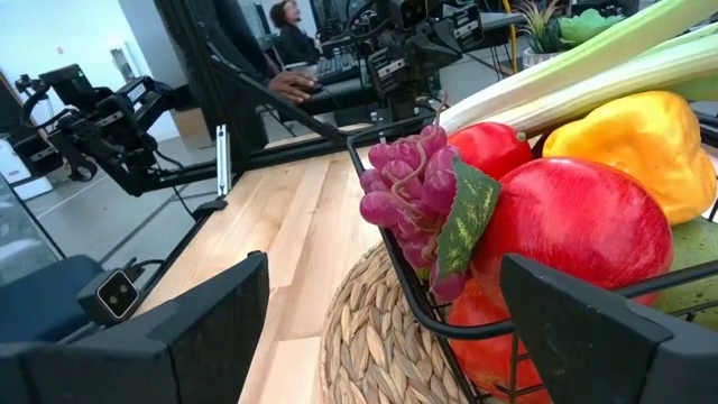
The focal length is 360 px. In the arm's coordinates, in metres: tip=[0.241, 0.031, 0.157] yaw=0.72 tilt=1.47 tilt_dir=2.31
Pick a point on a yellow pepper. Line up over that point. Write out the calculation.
Yellow pepper: pixel (634, 141)
Where the gripper would land: below the picture
Offset right in the picture ≈ 0.130 m
Offset up in the picture ≈ 0.087 m
Picture right, in the arm's axes = (cos(yaw), sin(yaw)) = (cos(0.72), sin(0.72)) = (0.752, 0.659)
Picture up, in the arm's axes = (-sin(yaw), cos(yaw)) = (-0.659, 0.752)
Move = offset right * picture right + offset up * picture up = 0.130 * (0.752, 0.659) + 0.087 * (-0.659, 0.752) = (0.040, 0.151) m
Target = tip + move = (0.241, 0.031) + (0.040, 0.151) = (0.281, 0.182) m
Length of the move = sqrt(0.040^2 + 0.151^2) = 0.156 m
Lined up before the move (within 0.02 m)? 0.156 >= 0.02, so no
